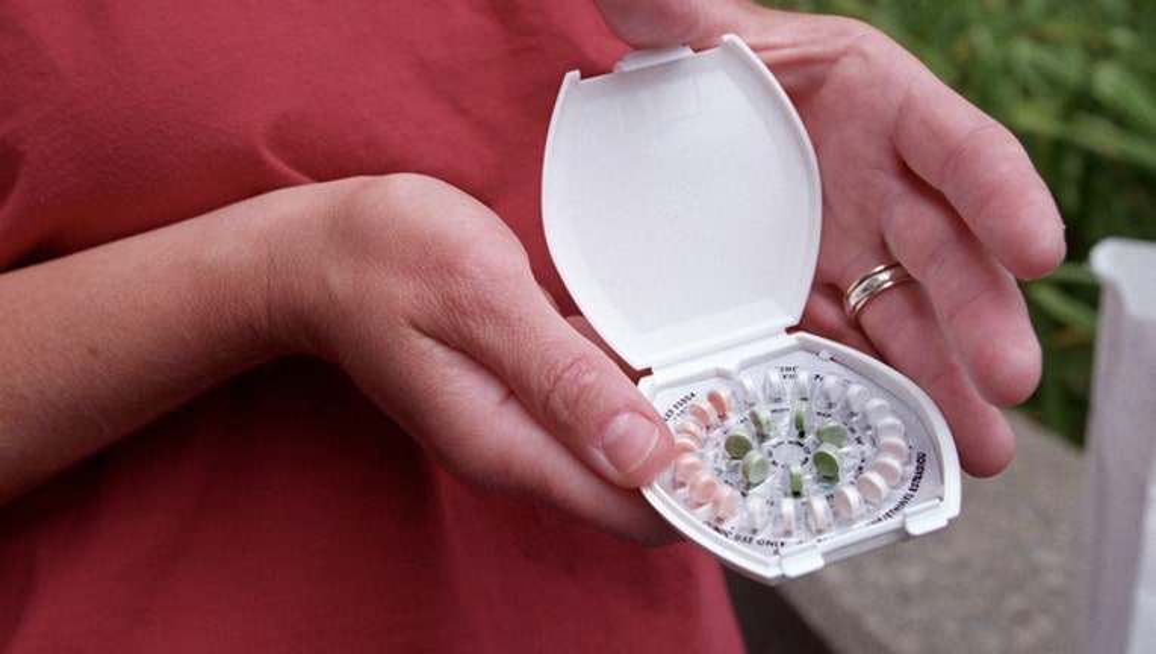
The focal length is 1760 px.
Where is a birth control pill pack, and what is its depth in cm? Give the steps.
Pixel: (733, 309)
Edges: (615, 68), (851, 554)
Size in pixels = √((851 − 615)² + (554 − 68)²) = 540 px
Real size ≈ 13.0 cm
Depth = focal length × real size ÷ size in pixels = 1760 × 13.0 ÷ 540 = 42.4 cm
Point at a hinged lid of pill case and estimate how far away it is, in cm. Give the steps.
Pixel: (681, 203)
Edges: (666, 49), (699, 355)
Size in pixels = √((699 − 666)² + (355 − 49)²) = 308 px
Real size ≈ 7.5 cm
Depth = focal length × real size ÷ size in pixels = 1760 × 7.5 ÷ 308 = 42.9 cm
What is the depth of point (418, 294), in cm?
37.0
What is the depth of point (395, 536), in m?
0.387
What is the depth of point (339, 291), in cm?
37.2
